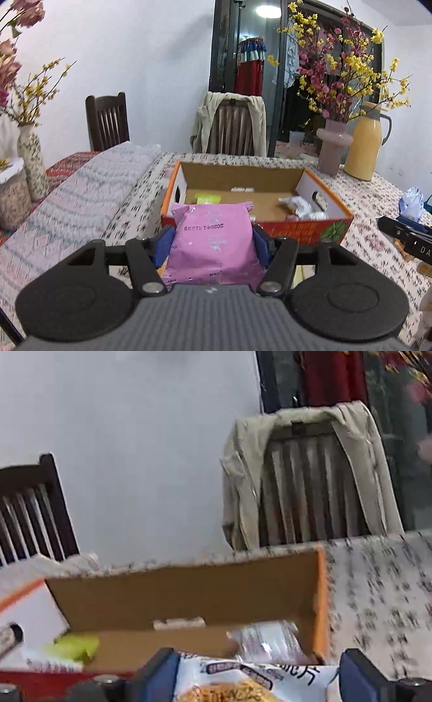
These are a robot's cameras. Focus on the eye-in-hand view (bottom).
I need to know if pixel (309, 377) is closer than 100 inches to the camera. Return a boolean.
true
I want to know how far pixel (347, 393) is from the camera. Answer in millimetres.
1468 millimetres
